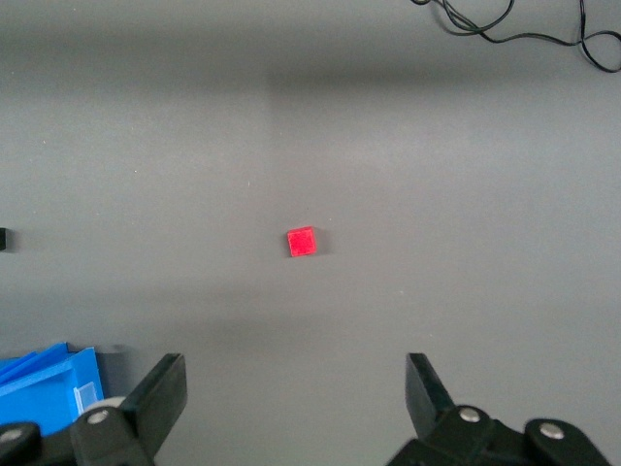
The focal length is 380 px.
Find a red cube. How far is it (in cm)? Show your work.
Position in the image: (303, 245)
Edges: (299, 228), (304, 254)
Size in pixels = sqrt((304 - 299)^2 + (254 - 228)^2) = 26 px
Actual size: about 4.0 cm
Distance from the camera = focal length * actual size / size in pixels = 380 * 4.0 / 26 = 58.5 cm
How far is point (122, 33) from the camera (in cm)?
55.6
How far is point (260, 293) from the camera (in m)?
0.602
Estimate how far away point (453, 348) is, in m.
0.605
